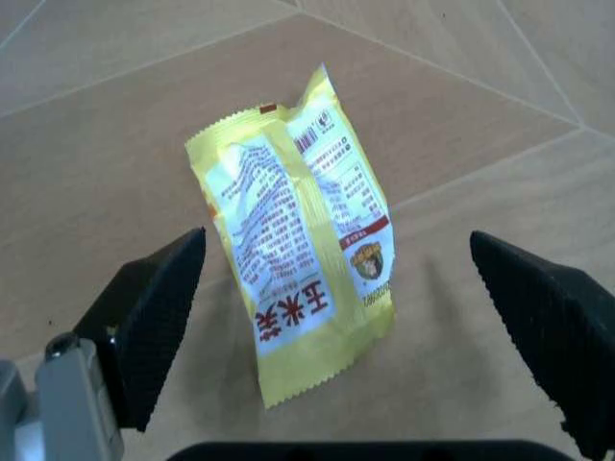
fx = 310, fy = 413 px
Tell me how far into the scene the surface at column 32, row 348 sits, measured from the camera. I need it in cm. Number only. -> 15.8
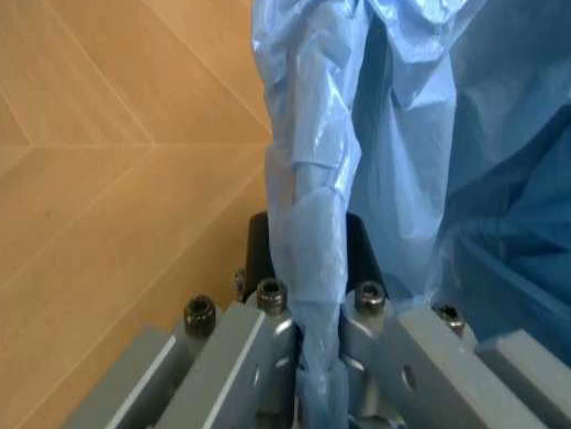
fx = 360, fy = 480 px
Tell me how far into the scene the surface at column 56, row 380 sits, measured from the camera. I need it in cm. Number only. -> 42.2
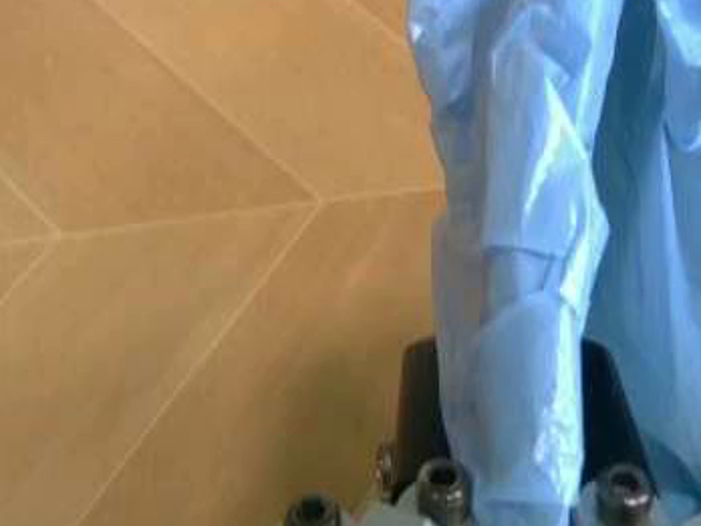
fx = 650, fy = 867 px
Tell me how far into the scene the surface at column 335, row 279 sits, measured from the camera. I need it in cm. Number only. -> 49.9
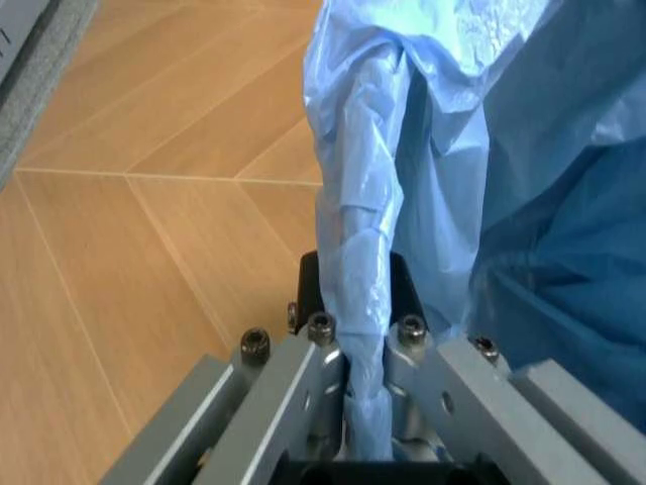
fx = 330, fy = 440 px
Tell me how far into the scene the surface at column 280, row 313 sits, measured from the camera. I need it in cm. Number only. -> 48.6
